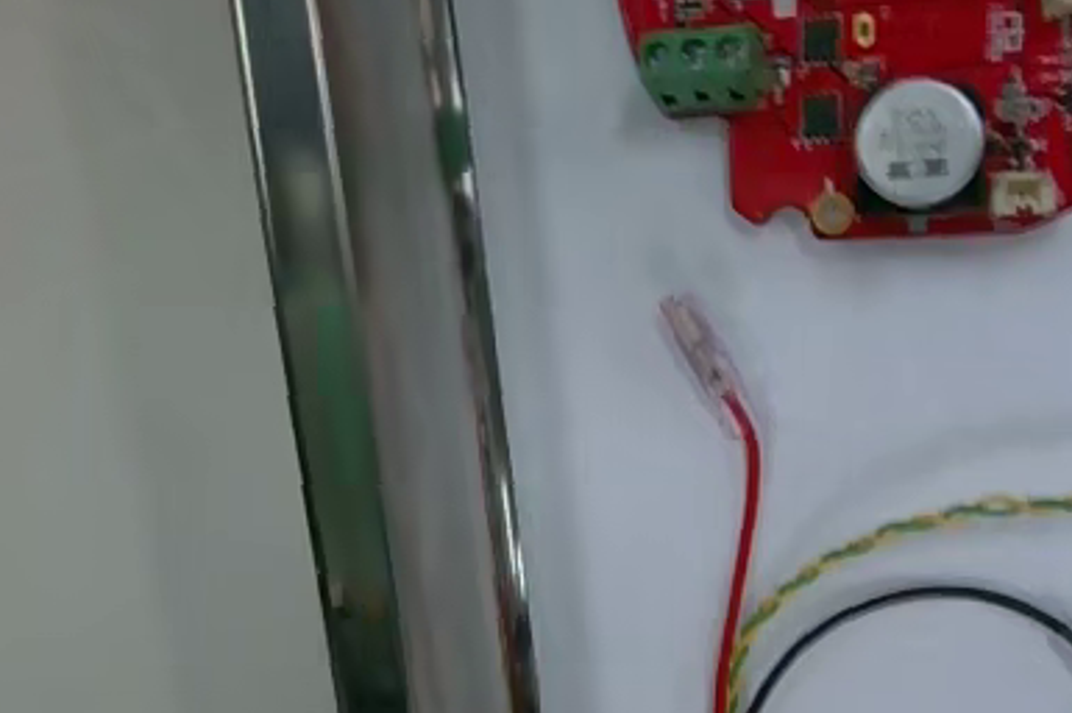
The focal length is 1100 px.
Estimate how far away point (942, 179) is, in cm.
14.0
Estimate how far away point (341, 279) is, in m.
0.148
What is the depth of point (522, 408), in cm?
17.7
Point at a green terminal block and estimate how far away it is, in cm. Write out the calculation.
Location: (683, 73)
Opposite edges: (642, 75), (767, 65)
Size in pixels = sqrt((767 - 642)^2 + (75 - 65)^2) = 125 px
Physical size: about 1.8 cm
Depth = focal length * physical size / size in pixels = 1100 * 1.8 / 125 = 15.8 cm
